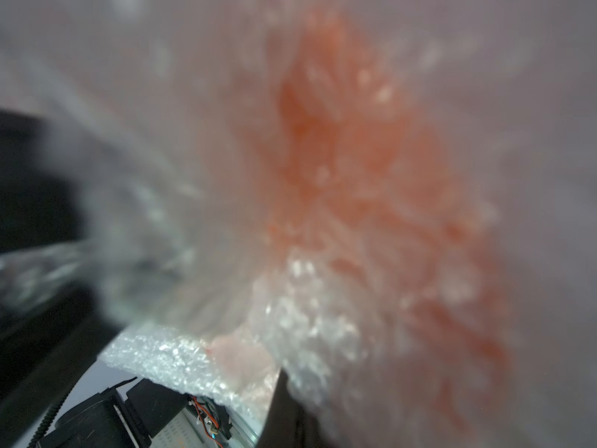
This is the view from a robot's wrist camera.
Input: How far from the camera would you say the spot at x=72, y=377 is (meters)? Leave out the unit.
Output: 0.06
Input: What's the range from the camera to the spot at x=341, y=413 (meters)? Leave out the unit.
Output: 0.07
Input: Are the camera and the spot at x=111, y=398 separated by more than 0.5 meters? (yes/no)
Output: no
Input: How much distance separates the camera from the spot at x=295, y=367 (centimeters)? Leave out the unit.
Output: 7
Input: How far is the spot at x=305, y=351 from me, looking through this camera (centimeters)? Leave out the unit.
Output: 7
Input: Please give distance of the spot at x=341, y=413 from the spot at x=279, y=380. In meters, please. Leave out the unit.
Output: 0.02
